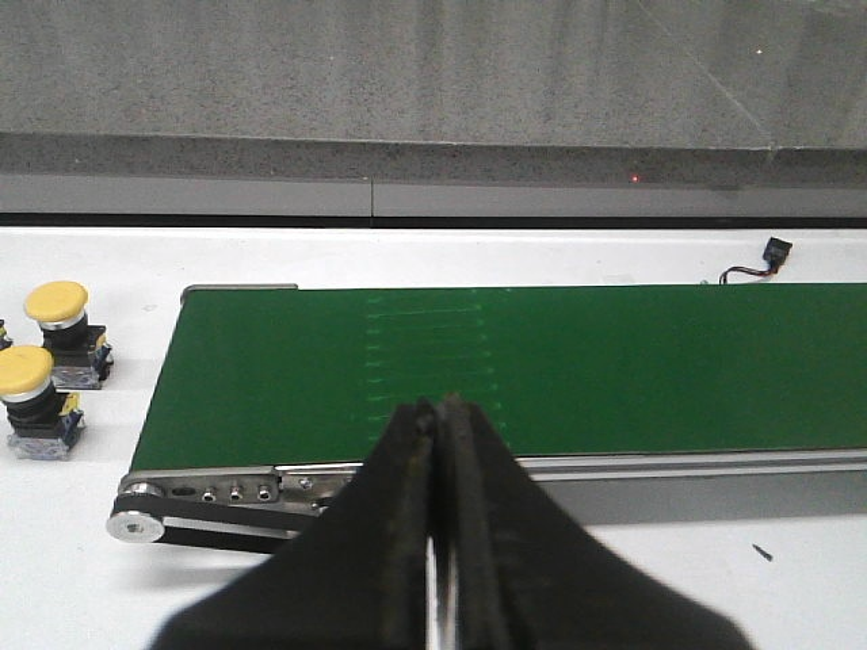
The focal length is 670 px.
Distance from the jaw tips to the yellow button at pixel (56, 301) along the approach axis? ~317 mm.
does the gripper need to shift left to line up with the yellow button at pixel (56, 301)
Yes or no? Yes.
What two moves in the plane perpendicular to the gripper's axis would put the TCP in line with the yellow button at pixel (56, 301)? 242 mm left / 84 mm down.
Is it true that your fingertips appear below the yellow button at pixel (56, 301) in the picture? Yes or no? Yes.
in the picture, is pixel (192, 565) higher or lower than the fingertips Lower.
